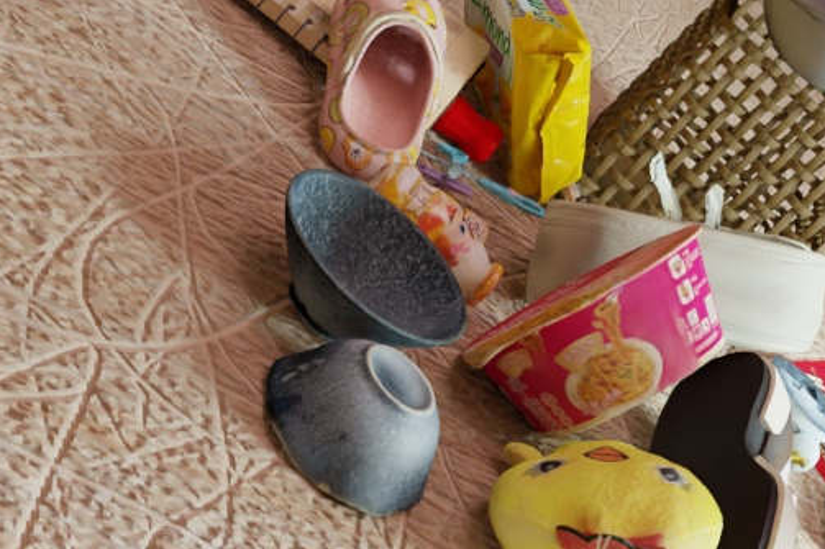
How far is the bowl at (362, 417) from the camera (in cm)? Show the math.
Edge pixels: (360, 339), (361, 512)
True size ≈ 9.5 cm
Size in the image = √((361 - 360)² + (512 - 339)²) = 173 px
Focal length ≈ 1510 px
Depth = focal length · true size / size in the image = 1510 · 9.5 / 173 = 82.9 cm
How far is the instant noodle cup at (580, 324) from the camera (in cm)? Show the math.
Edge pixels: (462, 358), (701, 231)
True size ≈ 17.8 cm
Size in the image = √((701 - 462)² + (358 - 231)²) = 271 px
Depth = focal length · true size / size in the image = 1510 · 17.8 / 271 = 99.2 cm
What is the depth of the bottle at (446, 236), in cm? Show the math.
Edge pixels: (394, 166), (494, 289)
True size ≈ 10.7 cm
Size in the image = √((494 - 394)² + (289 - 166)²) = 159 px
Depth = focal length · true size / size in the image = 1510 · 10.7 / 159 = 101.6 cm
